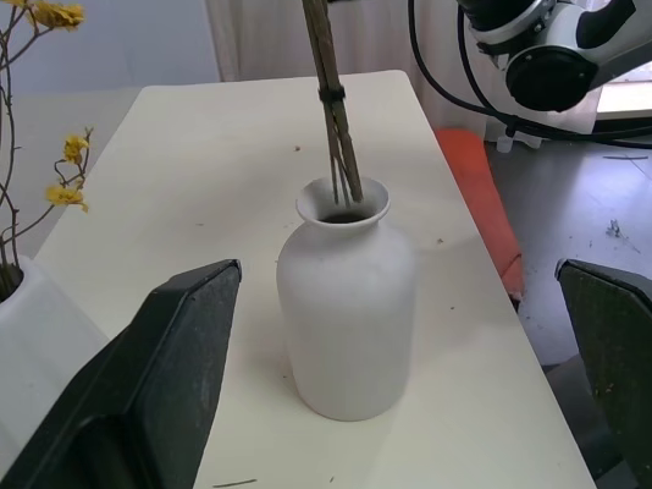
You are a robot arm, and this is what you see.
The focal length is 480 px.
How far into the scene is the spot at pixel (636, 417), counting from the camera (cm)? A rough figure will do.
roughly 7 centimeters
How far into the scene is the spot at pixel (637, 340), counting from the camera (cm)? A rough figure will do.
roughly 7 centimeters
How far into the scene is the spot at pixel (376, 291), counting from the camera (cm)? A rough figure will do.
roughly 22 centimeters
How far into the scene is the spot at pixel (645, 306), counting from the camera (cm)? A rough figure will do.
roughly 7 centimeters
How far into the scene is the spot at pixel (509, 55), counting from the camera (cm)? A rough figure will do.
roughly 37 centimeters
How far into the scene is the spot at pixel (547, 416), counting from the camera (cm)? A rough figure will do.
roughly 26 centimeters
